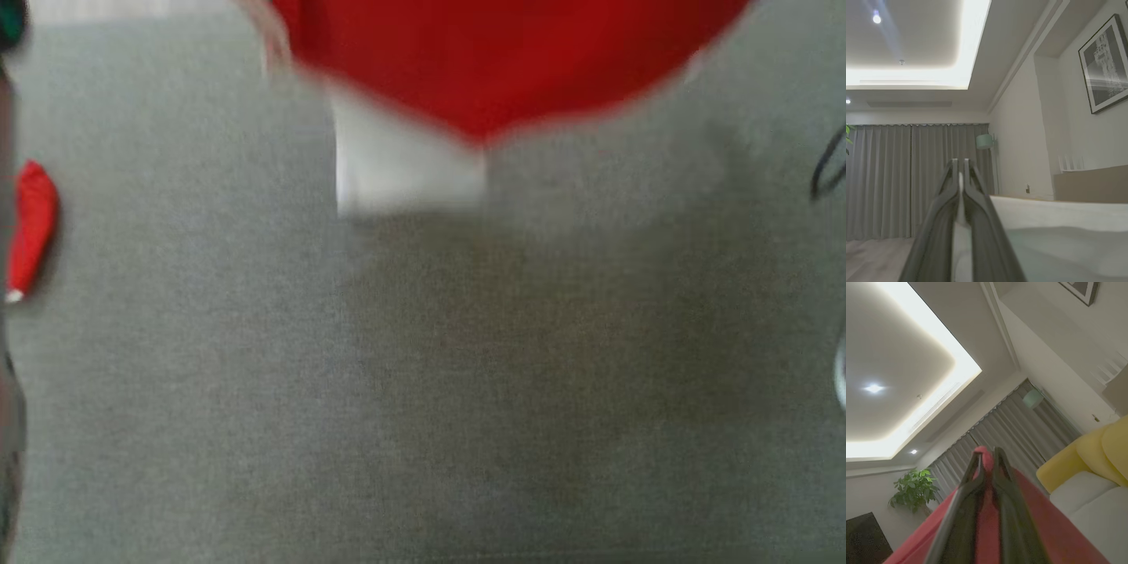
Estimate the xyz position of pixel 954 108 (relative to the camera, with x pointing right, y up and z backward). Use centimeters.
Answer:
(-61.4, 63.6, -368.0)

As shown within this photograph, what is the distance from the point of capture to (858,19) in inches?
71.08

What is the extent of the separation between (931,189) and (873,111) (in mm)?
1830

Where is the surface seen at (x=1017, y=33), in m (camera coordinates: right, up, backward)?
(0.320, 1.138, -2.122)

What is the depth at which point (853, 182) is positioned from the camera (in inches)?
119.44

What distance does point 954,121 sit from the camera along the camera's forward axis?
3.72 meters

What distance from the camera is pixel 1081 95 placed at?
6.103 feet

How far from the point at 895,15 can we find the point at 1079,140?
7.141ft

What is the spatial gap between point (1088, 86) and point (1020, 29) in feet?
3.02

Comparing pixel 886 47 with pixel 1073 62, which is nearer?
pixel 1073 62

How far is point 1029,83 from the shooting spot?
2242 millimetres

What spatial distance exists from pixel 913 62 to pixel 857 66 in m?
0.79

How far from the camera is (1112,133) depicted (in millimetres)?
1559

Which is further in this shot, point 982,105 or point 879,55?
point 982,105

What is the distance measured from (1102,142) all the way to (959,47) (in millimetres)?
1877

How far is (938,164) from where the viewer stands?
3465mm

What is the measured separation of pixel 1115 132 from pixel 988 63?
166.1cm

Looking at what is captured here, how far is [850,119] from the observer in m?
3.23

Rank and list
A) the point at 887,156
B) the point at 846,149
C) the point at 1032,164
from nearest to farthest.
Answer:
the point at 1032,164 < the point at 846,149 < the point at 887,156

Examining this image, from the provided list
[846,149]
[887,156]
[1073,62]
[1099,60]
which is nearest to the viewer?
[1099,60]

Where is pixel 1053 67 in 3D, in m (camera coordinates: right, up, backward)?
(0.698, 0.780, -2.162)

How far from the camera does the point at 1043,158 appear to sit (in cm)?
197.2

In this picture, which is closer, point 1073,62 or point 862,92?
point 1073,62
